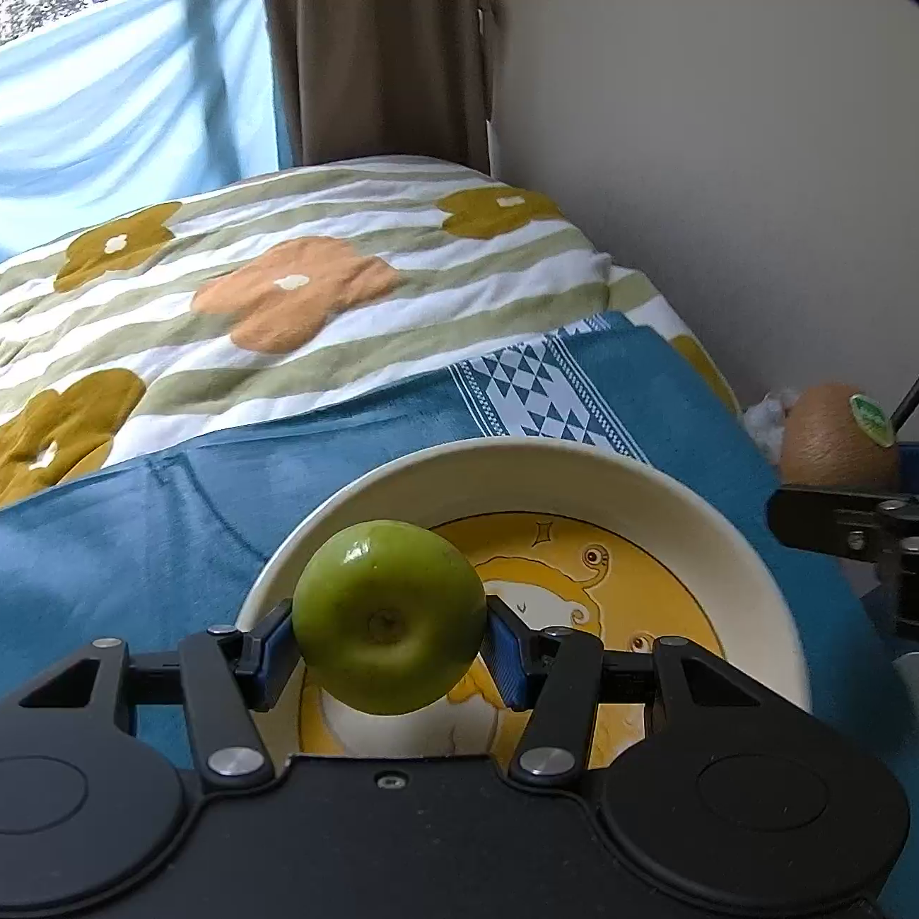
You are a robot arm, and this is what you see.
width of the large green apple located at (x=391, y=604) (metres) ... 0.047
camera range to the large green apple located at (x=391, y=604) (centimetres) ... 12.0
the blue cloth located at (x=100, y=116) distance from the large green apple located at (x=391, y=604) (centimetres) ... 149.0
